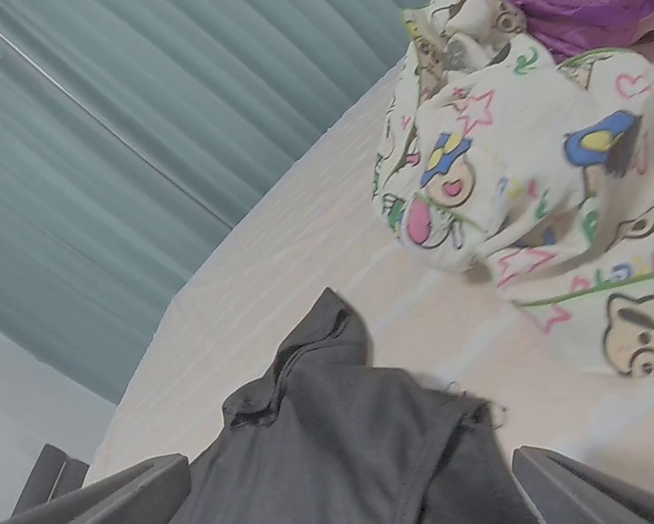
The spot at pixel (558,355) appears at a camera distance of 14 cm.
From the viewpoint of this photo, the spot at pixel (590,125) is 12 cm away.
The 3D distance between the spot at pixel (331,321) and the spot at pixel (590,125) comes to 23 cm.
The spot at pixel (88,54) is at a depth of 123 cm.
The distance from the camera to the spot at pixel (331,321) comes out to 29 cm.
